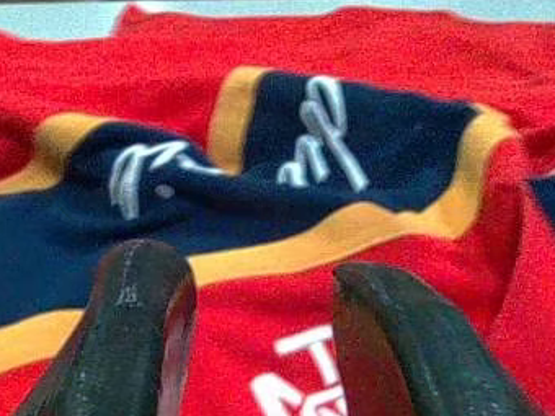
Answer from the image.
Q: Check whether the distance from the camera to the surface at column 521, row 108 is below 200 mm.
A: no
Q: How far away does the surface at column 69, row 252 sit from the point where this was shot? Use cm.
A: Around 25.9 cm.
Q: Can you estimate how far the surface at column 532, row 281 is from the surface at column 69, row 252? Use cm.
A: It's about 16.7 cm.
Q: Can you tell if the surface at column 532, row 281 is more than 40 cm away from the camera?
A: no
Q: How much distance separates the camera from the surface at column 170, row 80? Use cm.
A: Looks like 38.8 cm.
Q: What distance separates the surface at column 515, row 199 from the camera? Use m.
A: 0.235 m.
